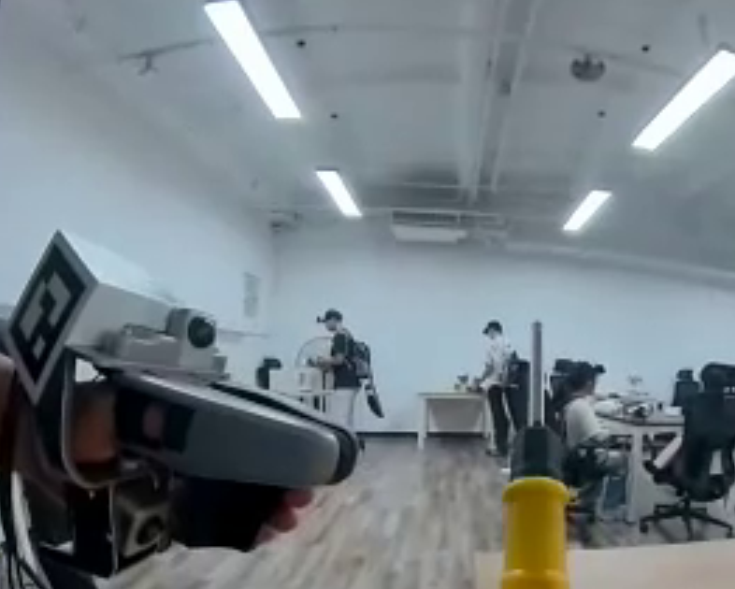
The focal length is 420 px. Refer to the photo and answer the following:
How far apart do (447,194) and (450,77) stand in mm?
2094

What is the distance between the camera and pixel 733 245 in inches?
185.64

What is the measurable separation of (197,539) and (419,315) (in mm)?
5437

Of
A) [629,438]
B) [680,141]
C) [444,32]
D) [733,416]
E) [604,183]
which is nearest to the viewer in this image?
[733,416]

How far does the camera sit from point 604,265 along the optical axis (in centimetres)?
519.4

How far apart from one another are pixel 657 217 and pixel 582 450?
14.556ft

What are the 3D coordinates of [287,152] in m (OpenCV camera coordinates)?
(-0.887, -1.522, 4.920)

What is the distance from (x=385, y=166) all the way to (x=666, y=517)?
461.4 centimetres

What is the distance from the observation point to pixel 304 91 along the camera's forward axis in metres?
3.896

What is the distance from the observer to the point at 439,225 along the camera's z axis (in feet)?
18.557

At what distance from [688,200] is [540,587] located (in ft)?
20.201

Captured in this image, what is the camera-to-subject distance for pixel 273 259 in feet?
20.506

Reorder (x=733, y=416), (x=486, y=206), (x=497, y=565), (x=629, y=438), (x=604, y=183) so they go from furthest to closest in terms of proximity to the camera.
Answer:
(x=486, y=206) > (x=604, y=183) > (x=629, y=438) > (x=733, y=416) > (x=497, y=565)

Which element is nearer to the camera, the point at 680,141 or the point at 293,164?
the point at 680,141

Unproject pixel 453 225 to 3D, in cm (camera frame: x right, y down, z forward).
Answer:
(106.7, -91.7, 563.4)

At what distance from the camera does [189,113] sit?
4.136 metres

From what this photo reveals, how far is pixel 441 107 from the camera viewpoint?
12.983ft

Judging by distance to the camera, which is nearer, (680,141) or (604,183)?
(680,141)

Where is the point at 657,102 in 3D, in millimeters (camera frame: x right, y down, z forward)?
(2364, -1898, 3220)

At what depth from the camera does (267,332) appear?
6.010 metres

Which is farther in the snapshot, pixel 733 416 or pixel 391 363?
pixel 391 363

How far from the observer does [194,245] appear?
4.588 metres

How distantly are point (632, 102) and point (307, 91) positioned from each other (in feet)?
9.213
